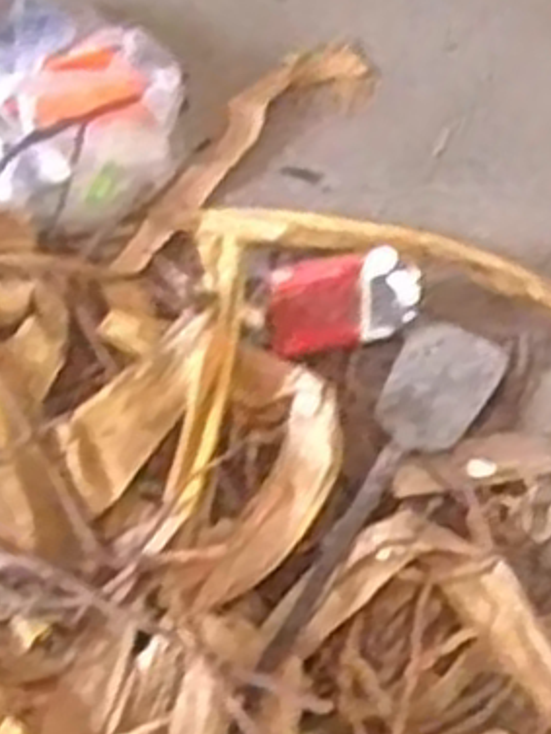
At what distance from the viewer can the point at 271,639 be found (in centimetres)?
74.8

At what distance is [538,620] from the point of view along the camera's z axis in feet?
2.628

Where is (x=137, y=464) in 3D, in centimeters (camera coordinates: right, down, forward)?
(-7.9, 5.6, 78.2)

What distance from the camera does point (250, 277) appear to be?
867mm

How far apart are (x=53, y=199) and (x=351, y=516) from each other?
0.279m

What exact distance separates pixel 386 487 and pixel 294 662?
0.407 ft

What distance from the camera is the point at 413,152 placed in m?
0.930

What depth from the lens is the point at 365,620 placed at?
2.549ft

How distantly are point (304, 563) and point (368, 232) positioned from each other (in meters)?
0.218

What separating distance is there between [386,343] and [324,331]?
53 mm

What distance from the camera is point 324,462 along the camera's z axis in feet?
2.600

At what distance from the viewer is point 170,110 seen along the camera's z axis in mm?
900

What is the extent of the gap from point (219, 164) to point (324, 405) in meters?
0.200

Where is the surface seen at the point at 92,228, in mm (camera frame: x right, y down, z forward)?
(-118, -90, 882)

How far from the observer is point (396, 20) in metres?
0.965

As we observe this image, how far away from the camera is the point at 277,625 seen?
2.474ft

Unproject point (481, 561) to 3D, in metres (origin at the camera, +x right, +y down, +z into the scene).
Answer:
(0.122, 0.115, 0.799)

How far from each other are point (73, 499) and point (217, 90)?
332 millimetres
